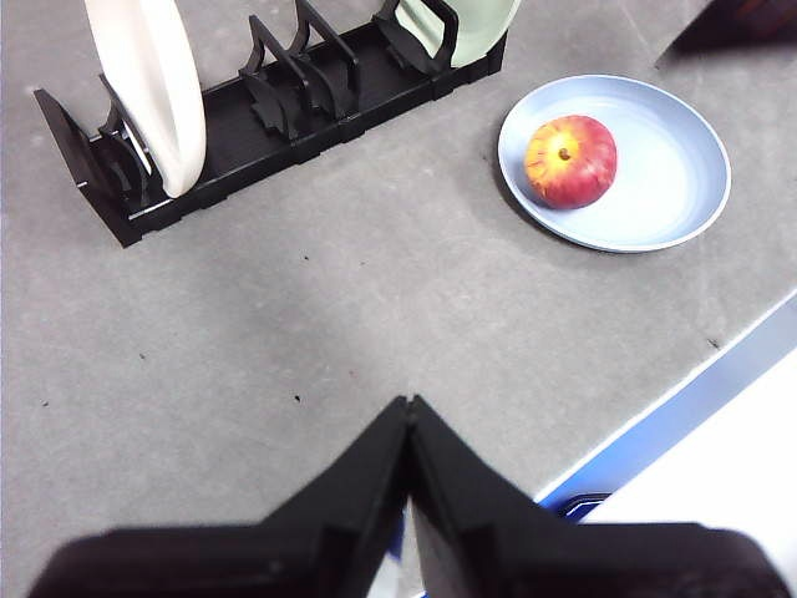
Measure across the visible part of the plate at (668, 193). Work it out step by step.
Actual size ≈ 19.6 cm
Edges: (500, 141), (730, 187)
Apparent size = √((730 − 500)² + (187 − 141)²) = 235 px
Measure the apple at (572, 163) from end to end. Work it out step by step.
Actual size ≈ 7.6 cm
Edges: (557, 118), (586, 205)
Apparent size = √((586 − 557)² + (205 − 118)²) = 92 px
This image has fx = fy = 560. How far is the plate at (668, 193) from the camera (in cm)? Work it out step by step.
Depth = focal length × actual size / apparent size = 560 × 19.6 / 235 = 46.7 cm
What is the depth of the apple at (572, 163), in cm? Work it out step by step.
Depth = focal length × actual size / apparent size = 560 × 7.6 / 92 = 46.3 cm
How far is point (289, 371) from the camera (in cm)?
42.7
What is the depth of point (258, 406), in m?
0.414
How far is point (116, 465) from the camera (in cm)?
39.5
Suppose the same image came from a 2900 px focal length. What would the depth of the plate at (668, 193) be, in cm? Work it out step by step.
Depth = focal length × actual size / apparent size = 2900 × 19.6 / 235 = 241.9 cm
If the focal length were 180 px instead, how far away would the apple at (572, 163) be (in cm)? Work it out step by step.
Depth = focal length × actual size / apparent size = 180 × 7.6 / 92 = 14.9 cm
